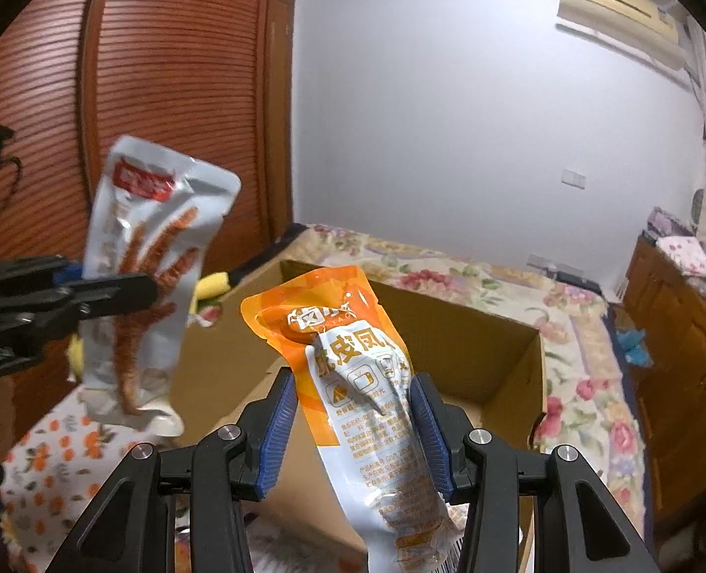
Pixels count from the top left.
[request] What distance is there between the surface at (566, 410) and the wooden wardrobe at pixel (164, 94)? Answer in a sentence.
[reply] Measured in 3D, the distance from the surface at (566, 410) to the wooden wardrobe at pixel (164, 94) is 55.6 in.
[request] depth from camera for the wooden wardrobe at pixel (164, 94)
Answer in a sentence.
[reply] The wooden wardrobe at pixel (164, 94) has a depth from the camera of 24.9 in.
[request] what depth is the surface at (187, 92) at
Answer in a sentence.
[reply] The image puts the surface at (187, 92) at a depth of 27.8 in.
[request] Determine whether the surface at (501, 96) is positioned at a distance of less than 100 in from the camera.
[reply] Yes.
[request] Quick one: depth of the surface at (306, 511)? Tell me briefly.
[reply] The surface at (306, 511) is at a depth of 8.5 in.
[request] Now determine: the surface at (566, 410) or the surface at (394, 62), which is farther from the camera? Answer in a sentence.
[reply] In terms of distance to the camera, between the surface at (566, 410) and the surface at (394, 62) the larger belongs to the surface at (394, 62).
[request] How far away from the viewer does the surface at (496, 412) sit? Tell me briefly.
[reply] The camera depth at the surface at (496, 412) is 10.9 in.
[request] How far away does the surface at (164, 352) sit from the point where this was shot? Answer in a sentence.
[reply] The z-distance from the camera to the surface at (164, 352) is 5.8 in.
